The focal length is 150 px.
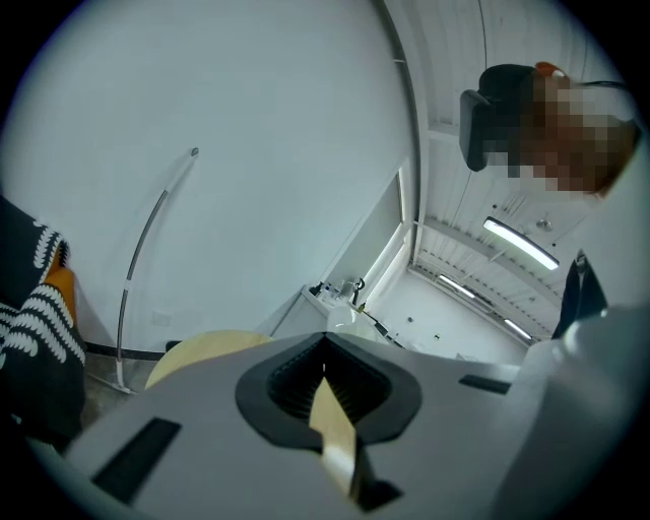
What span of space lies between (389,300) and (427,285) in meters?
1.328

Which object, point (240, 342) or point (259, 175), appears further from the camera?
point (259, 175)

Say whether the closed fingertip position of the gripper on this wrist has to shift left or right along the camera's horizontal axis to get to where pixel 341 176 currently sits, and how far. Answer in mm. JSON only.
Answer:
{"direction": "right", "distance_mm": 108}

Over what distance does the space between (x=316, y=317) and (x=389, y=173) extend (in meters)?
1.446

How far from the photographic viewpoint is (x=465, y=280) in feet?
10.655

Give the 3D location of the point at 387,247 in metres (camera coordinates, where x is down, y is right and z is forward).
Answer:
(-0.232, 1.214, 2.780)

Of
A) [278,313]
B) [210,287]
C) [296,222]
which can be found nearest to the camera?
[210,287]

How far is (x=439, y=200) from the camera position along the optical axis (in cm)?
201.4

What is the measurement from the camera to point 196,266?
55.6 cm

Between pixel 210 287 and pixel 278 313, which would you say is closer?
pixel 210 287

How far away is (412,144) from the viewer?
1.362m

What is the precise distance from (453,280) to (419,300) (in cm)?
119.3

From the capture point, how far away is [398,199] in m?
2.163

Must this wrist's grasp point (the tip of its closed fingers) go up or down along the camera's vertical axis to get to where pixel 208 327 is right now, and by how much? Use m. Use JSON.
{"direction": "down", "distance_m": 0.346}

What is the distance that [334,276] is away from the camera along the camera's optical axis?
1.813 m

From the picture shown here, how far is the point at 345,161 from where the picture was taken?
0.866 m

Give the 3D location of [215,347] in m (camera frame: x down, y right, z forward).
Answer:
(0.241, -0.292, 0.332)

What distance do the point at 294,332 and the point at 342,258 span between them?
972mm

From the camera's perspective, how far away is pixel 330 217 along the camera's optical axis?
103.2cm

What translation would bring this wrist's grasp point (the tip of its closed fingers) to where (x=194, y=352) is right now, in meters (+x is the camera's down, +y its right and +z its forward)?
(0.174, -0.321, 0.162)

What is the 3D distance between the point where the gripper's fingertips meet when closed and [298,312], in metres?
1.108

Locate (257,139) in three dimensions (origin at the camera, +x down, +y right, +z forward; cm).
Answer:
(-47.5, -26.1, 48.8)

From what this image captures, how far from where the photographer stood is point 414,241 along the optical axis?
137.30 inches

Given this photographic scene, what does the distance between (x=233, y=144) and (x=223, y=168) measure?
3.71 inches

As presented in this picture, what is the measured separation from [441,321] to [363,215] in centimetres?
482.5

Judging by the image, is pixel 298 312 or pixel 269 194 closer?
pixel 269 194

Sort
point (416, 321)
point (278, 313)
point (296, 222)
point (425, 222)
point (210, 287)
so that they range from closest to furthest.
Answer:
point (210, 287), point (296, 222), point (278, 313), point (425, 222), point (416, 321)
